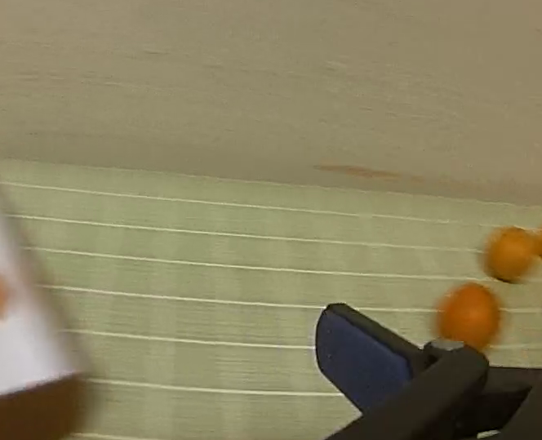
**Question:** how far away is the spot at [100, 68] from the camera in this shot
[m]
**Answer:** It's about 0.427 m away.

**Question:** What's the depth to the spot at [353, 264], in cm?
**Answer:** 40.4 cm, roughly.

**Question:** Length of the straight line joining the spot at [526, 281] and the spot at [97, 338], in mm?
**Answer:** Around 306 mm.

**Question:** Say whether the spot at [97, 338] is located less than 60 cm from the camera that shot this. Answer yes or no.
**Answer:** Yes.

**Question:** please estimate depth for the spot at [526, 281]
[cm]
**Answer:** Roughly 42.4 cm from the viewpoint.

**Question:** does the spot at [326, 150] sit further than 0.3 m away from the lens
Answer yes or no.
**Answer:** Yes.

